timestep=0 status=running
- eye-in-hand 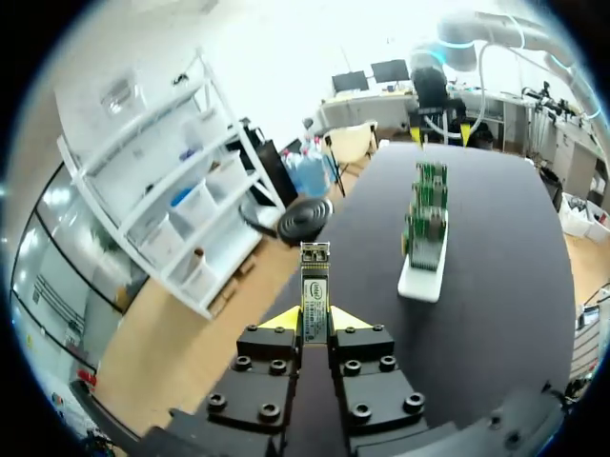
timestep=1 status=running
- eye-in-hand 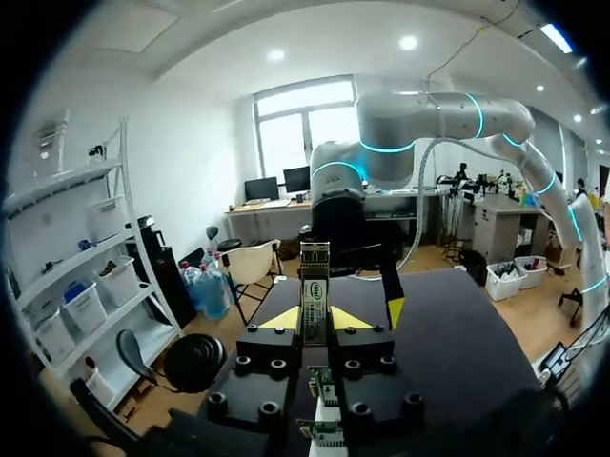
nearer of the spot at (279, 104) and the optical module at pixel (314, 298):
The optical module at pixel (314, 298)
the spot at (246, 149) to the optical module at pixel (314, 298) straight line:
11.4 feet
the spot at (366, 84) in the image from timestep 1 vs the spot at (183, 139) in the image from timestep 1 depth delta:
1.4 feet
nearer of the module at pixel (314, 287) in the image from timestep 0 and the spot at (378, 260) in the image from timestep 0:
The module at pixel (314, 287) in the image from timestep 0
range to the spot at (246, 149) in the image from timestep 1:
9.9 feet
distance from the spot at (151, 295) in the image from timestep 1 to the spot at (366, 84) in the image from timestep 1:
11.6 feet
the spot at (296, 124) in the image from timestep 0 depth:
7.9 feet
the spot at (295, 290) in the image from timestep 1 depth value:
2.1 feet
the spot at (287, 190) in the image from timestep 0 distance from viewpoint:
6.7 feet
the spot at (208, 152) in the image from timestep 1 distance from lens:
7.6 feet
